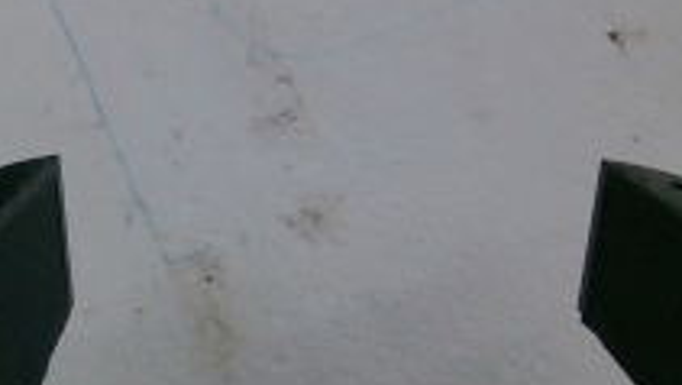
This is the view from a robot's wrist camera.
Compare the depth of the point at <583, 341> and the point at <441, 14>; which is closer to the camera? Answer: the point at <583, 341>
between the point at <479, 53> and the point at <648, 338> which is further from camera Answer: the point at <479, 53>
what's the real distance the point at <479, 53> to the point at <567, 50>
Roughly is fine. Say it as you would aloud. Answer: three centimetres
If I'm looking through this camera, how far away is the point at <357, 189>? Roughly is fine. Say it as you would aloud. Answer: twenty-one centimetres
In this picture, how far from the camera is the point at <567, 50>? Roughly is fine. Say it as you would aloud. Answer: twenty-five centimetres
In this picture, how far from the camera is the point at <205, 118>? Roughly is fine. Say it as you would aloud. Answer: twenty-three centimetres
